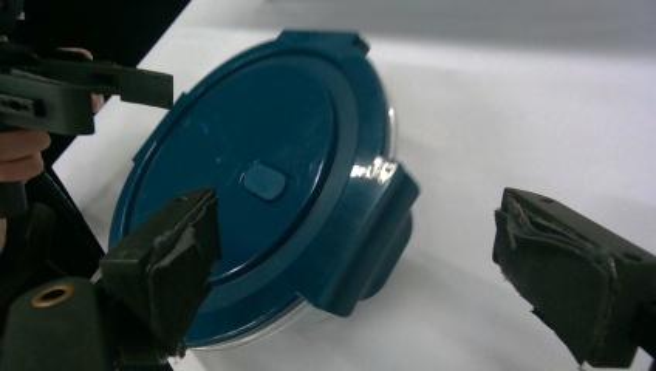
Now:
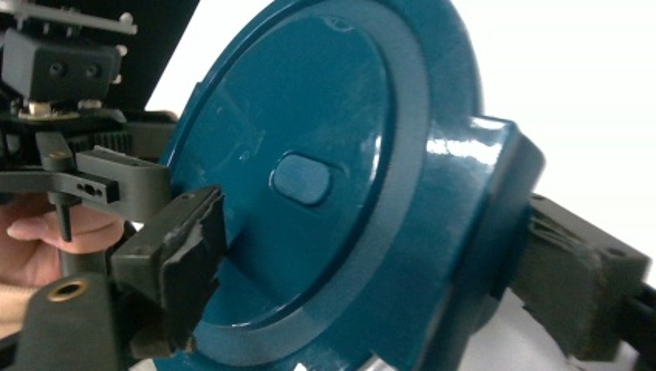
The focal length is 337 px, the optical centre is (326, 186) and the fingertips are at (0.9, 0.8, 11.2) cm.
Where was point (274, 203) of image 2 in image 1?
[241, 197]
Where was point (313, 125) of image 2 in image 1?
[278, 145]
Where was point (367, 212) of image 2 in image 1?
[308, 209]
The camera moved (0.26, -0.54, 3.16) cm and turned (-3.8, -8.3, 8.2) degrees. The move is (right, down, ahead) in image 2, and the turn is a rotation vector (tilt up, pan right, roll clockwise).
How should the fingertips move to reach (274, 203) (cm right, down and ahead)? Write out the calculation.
Match in image 1: (241, 197)
Lens distortion: small
Corrected for the turn = (241, 197) rotated by (3.8, 8.3, -8.2) degrees = (292, 183)
Parallax in y = 183 - 203 = -20 px
Pixels from centre = 183 - 186 = -3 px
Depth = (focal length * move down - pixels from centre * move ahead) / parallax = (337 * (-0.54) - (-3) * 3.16) / (-20) = (-181.98 - (-9.48)) / (-20) = -172.5 / (-20) = 8.6 cm
Right of the camera = (x - centre x) * depth / focal length = (274 - 326) * 8.6 / 337 = -1.3 cm
Down from the camera = (y - centre y) * depth / focal length = (203 - 186) * 8.6 / 337 = 0.4 cm
Offset = (right, down, depth) - fingertips = (-1.3, 0.4, 8.6) - (0.9, 0.8, 11.2) = (-2.2, -0.4, -2.6) cm
Between the fingers? maybe
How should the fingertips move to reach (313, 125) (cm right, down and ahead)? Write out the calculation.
Match in image 1: (278, 145)
Lens distortion: small
Corrected for the turn = (278, 145) rotated by (3.8, 8.3, -8.2) degrees = (320, 127)
Parallax in x = 320 - 313 = 7 px, too small to triangulate
Depth ≈ 8.4 cm
Right of the camera = (x - centre x) * depth / focal length = (313 - 326) * 8.4 / 337 = -0.3 cm
Down from the camera = (y - centre y) * depth / focal length = (125 - 186) * 8.4 / 337 = -1.5 cm
Offset = (right, down, depth) - fingertips = (-0.3, -1.5, 8.4) - (0.9, 0.8, 11.2) = (-1.2, -2.3, -2.8) cm
Between the fingers? no
